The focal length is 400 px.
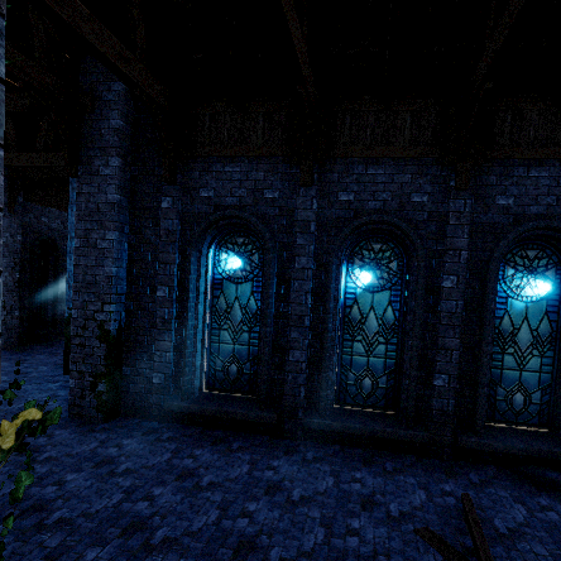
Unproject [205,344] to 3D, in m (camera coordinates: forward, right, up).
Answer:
(9.20, -1.70, -1.47)

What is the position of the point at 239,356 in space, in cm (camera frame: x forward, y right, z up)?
(910, -92, -175)

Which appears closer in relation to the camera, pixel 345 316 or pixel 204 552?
pixel 204 552

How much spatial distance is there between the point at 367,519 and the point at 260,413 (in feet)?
10.4

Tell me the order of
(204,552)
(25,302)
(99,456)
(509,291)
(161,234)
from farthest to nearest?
(25,302) > (161,234) > (509,291) > (99,456) > (204,552)

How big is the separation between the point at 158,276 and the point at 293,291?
3050 mm

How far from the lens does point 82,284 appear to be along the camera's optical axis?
29.4ft

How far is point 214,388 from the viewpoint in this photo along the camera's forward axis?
9.22 m

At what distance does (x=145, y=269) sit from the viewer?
9201 mm

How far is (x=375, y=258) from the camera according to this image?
27.9ft

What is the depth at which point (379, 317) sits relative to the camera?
27.8ft

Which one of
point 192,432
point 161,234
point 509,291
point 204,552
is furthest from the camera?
point 161,234

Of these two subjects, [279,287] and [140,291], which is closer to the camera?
[279,287]

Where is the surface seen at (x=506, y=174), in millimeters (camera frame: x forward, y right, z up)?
(7644, 4287, 1984)

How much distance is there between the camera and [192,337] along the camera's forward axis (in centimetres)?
882

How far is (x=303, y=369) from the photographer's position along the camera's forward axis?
8.32 m

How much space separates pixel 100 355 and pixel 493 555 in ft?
26.1

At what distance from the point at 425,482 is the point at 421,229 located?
4677 mm

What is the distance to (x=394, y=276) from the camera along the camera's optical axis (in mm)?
8410

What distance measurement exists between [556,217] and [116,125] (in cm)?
893

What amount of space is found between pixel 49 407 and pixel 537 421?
10.8 meters

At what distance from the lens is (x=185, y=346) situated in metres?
8.67

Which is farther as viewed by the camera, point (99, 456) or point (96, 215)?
point (96, 215)
